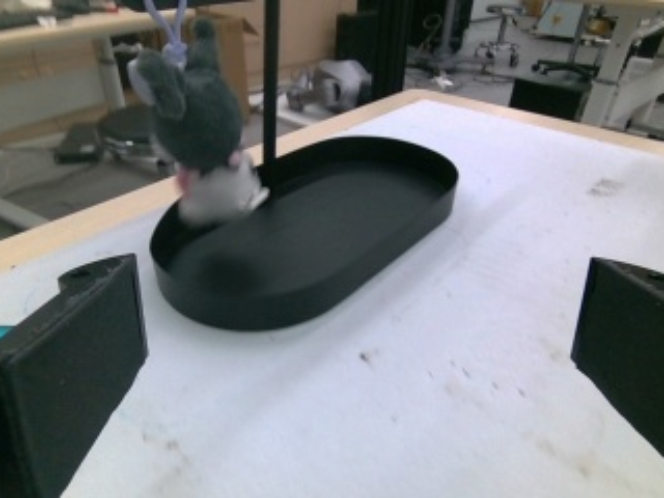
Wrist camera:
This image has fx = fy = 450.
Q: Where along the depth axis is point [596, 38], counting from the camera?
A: 3.764 metres
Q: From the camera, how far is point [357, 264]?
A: 0.301 metres
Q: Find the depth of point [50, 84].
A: 1.590 metres
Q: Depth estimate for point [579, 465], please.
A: 0.216 metres
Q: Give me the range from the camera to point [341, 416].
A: 0.233 metres
